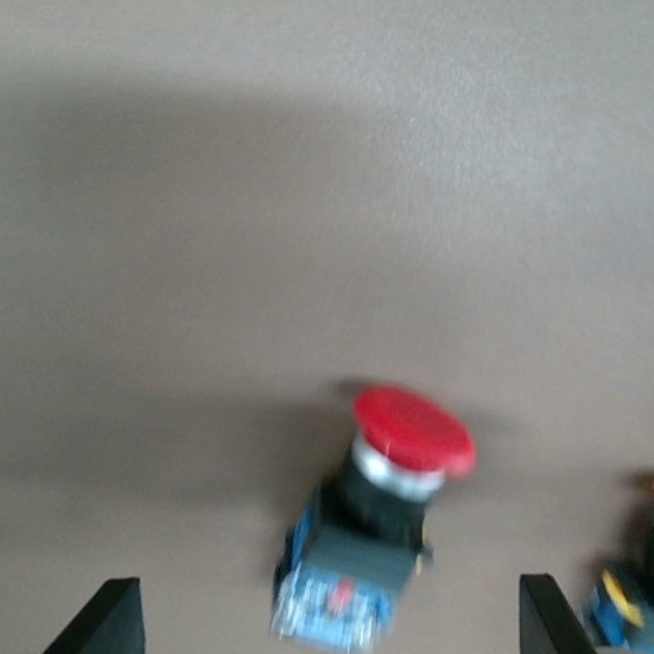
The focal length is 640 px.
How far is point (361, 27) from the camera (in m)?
0.165
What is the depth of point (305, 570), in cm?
18.2
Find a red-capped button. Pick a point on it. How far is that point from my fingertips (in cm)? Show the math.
Where the fingertips would meet: at (331, 586), depth ≈ 16.4 cm
Red-capped button: at (411, 429), depth ≈ 18.1 cm
Forward = object depth − fingertip depth = 18.1 − 16.4 = 1.7 cm
Right of the fingertips ≈ 2.2 cm
Down from the fingertips ≈ -3.8 cm
Distance = √(forward² + right² + down²) = √(1.7² + 2.2² + (-3.8)²) = 4.7 cm
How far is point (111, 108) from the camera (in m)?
0.165
